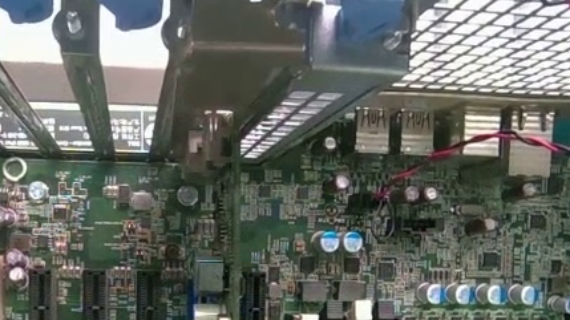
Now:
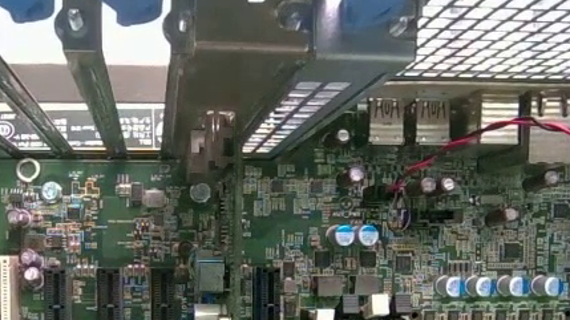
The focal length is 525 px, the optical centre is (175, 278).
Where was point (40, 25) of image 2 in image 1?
[38, 27]
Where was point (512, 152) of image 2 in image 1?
[493, 163]
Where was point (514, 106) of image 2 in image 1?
[496, 120]
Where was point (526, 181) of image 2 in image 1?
[505, 192]
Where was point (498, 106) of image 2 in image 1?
[481, 119]
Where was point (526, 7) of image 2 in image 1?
[512, 25]
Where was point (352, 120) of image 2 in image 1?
[339, 128]
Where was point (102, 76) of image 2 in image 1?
[98, 78]
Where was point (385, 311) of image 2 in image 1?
[368, 317]
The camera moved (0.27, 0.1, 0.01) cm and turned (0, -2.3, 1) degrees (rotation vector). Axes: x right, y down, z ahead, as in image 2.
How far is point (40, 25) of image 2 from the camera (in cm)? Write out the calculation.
In image 1: (38, 27)
Lens distortion: small
Without the rotation = (38, 27) rotated by (0, 2.3, -1) degrees = (56, 32)
Shift in x = 56 − 40 = 16 px
Pixels from centre = 56 − 175 = -119 px
Depth = (focal length × move right − pixels from centre × move ahead) ÷ shift = (525 × 0.27 − (-119) × 0.01) ÷ 16 = (141.75 − (-1.19)) ÷ 16 = 142.94 ÷ 16 = 8.9 cm
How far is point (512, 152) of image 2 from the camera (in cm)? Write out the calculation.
In image 1: (493, 163)
Lens distortion: small
Without the rotation = (493, 163) rotated by (0, 2.3, -1) degrees = (520, 154)
Shift in x = 520 − 512 = 8 px, too small to triangulate
Depth ≈ 18.9 cm
